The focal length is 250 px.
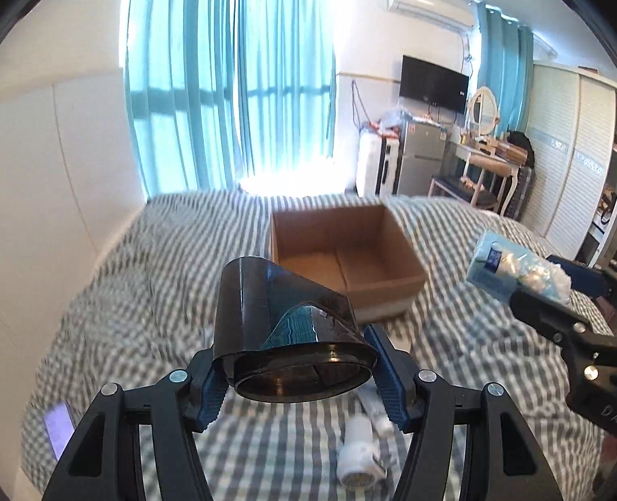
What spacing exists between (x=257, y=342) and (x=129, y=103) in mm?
1010

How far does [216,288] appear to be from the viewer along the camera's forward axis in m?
0.418

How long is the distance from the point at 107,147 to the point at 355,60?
2.107m

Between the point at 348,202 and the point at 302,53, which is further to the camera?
the point at 302,53

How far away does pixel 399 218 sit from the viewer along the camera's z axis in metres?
0.562

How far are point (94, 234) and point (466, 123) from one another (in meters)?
2.824

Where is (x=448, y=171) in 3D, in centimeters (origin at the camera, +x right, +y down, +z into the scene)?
(137.9, -79.6, 210.4)

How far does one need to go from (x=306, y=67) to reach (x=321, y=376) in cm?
248.3

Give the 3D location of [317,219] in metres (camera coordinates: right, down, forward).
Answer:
(0.017, -0.057, 0.452)

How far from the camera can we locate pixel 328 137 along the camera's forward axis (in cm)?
226.3

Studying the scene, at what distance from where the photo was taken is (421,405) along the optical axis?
61 mm

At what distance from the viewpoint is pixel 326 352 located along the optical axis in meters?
0.074

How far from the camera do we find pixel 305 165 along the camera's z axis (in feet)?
8.013

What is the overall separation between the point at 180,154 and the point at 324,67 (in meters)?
1.626

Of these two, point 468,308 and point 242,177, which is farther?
point 242,177

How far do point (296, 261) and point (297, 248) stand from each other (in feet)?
0.079

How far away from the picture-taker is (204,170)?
1.485 metres

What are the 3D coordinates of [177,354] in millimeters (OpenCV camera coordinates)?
(-188, 147, 301)

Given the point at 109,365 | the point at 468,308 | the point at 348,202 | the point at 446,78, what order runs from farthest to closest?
the point at 446,78 > the point at 348,202 > the point at 468,308 > the point at 109,365

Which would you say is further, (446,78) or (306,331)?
(446,78)

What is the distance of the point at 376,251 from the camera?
19.83 inches

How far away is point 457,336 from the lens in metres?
0.319

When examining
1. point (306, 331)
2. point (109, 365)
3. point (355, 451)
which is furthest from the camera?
point (109, 365)
